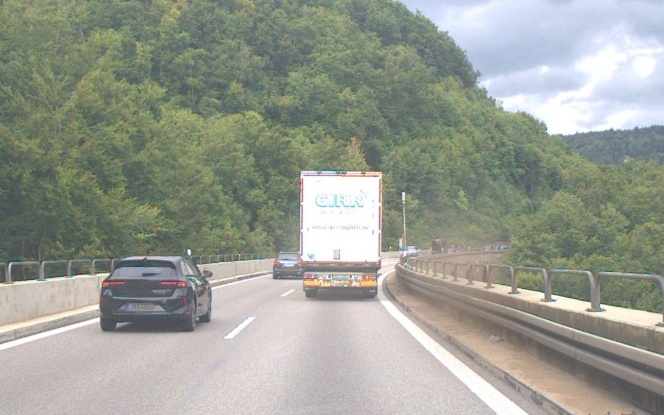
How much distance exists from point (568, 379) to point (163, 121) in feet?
192

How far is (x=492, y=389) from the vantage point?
1116cm

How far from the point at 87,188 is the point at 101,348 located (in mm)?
28139

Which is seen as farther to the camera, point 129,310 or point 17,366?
point 129,310

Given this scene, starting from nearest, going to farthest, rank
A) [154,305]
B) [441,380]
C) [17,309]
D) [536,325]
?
[441,380] → [536,325] → [154,305] → [17,309]

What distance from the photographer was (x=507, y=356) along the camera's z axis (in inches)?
527

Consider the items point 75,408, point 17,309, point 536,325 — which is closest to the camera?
point 75,408

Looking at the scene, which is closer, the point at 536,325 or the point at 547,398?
the point at 547,398

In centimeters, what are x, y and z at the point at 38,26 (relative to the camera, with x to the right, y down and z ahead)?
(-1439, -844, 5032)

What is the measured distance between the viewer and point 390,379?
12090 mm

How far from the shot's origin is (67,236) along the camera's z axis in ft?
136

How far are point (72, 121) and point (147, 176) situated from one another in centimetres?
858

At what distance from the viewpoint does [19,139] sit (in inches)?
1615

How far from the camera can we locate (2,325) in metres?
18.9

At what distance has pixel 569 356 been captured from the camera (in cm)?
1173

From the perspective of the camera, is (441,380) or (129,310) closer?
(441,380)

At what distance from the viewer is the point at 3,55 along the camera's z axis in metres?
51.1

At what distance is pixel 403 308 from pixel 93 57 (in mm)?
29169

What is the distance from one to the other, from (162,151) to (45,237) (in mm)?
22325

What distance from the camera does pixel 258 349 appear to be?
1577cm

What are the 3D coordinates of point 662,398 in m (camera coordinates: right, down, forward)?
(2.76, 1.52, 8.43)

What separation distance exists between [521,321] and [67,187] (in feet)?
93.9

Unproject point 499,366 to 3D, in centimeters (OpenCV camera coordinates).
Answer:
(210, 191, 1272)
